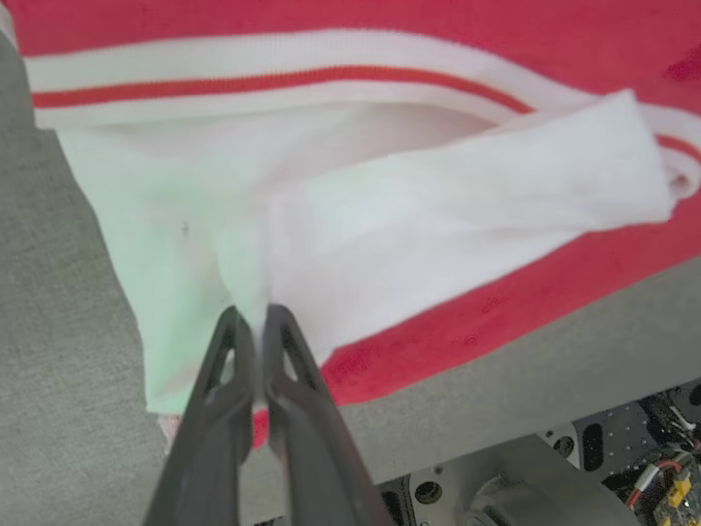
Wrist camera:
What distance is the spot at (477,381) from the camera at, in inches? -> 8.2 in
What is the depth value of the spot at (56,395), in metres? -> 0.154 m
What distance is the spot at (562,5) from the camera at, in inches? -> 6.2 in
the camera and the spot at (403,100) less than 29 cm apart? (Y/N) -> Y
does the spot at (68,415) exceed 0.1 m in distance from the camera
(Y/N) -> Y
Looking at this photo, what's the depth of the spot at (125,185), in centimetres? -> 12.2 cm
